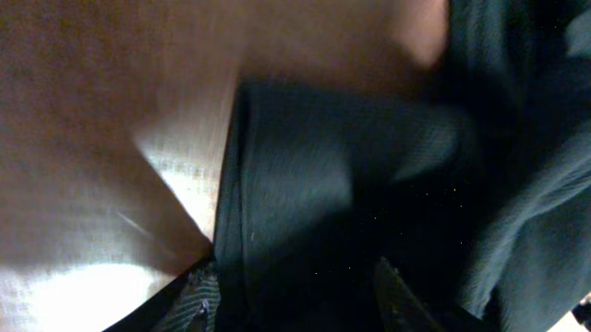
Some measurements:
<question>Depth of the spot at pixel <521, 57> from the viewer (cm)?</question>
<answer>9.8cm.</answer>
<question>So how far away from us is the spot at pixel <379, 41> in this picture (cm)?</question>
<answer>Somewhere near 7.8cm.</answer>
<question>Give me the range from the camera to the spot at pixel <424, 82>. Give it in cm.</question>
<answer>The depth is 9.5cm.</answer>
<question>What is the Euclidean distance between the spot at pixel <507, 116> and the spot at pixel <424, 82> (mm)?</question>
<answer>Around 32mm, point to point.</answer>
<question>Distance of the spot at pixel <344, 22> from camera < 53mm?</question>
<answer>no</answer>
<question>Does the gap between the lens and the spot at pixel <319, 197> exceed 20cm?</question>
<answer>no</answer>
